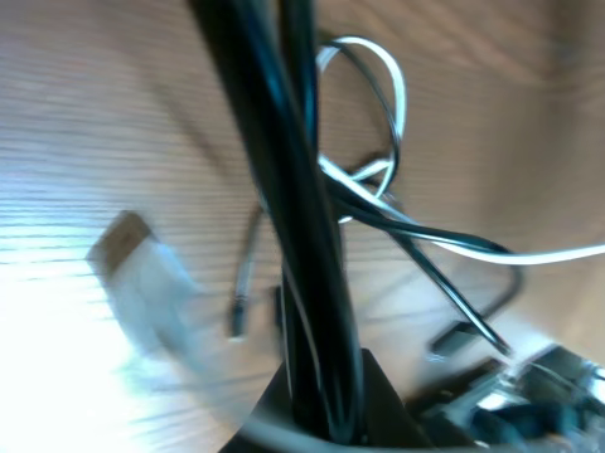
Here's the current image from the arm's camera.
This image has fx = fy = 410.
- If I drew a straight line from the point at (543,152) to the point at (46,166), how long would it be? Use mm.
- 488 mm
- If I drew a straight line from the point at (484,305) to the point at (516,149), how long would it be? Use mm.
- 216 mm
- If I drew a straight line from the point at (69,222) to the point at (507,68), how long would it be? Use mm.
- 361 mm
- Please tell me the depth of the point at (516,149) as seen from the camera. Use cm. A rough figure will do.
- 42 cm
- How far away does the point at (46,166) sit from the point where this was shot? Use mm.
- 184 mm
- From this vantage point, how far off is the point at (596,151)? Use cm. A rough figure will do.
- 57 cm
